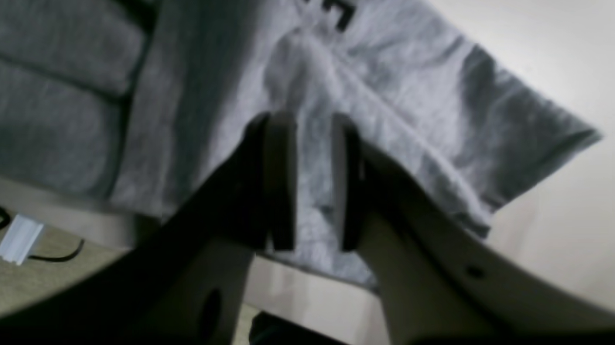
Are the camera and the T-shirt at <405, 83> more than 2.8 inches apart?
yes
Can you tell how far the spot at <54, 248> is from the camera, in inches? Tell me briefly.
33.1 inches.
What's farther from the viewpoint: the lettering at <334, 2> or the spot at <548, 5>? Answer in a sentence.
The spot at <548, 5> is further away.
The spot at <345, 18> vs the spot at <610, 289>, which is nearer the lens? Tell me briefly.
Looks like the spot at <345, 18>.
